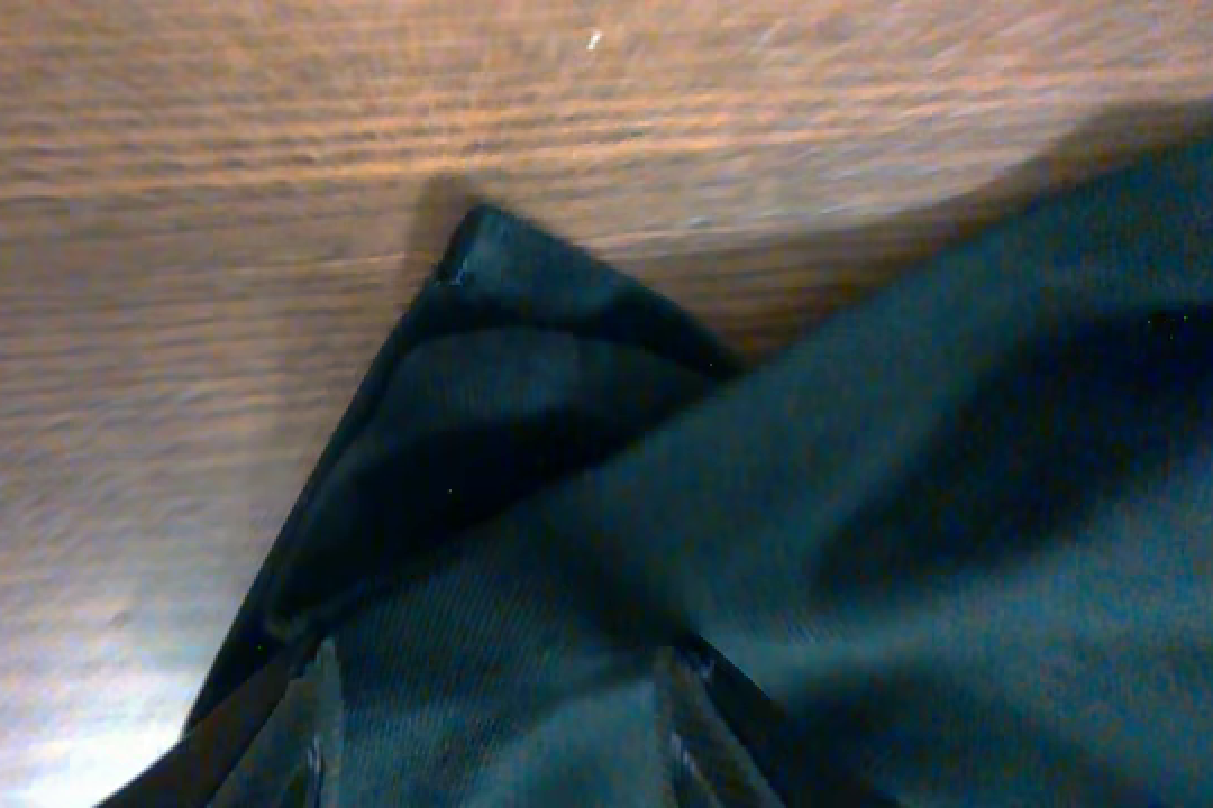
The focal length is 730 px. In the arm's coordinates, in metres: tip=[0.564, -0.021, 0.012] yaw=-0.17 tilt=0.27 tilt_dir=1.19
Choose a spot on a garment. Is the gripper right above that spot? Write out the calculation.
Garment: pixel (668, 575)
Going straight down, the gripper lands at: (492, 638)
Offset right in the picture ≈ 0.026 m
Offset up in the picture ≈ 0.007 m
Picture right, in the arm's axes = (cos(yaw), sin(yaw)) = (cos(-0.17), sin(-0.17)) = (0.986, -0.169)
Picture up, in the arm's axes = (-sin(yaw), cos(yaw)) = (0.169, 0.986)
Move = offset right × picture right + offset up × picture up = 0.026 × (0.986, -0.169) + 0.007 × (0.169, 0.986) = (0.027, 0.003) m
Target = tip + move = (0.564, -0.021) + (0.027, 0.003) = (0.591, -0.018) m
Distance to move = √(0.027² + 0.003²) = 0.027 m
Lined up (within 0.02 m)? 0.027 ≥ 0.02, so no
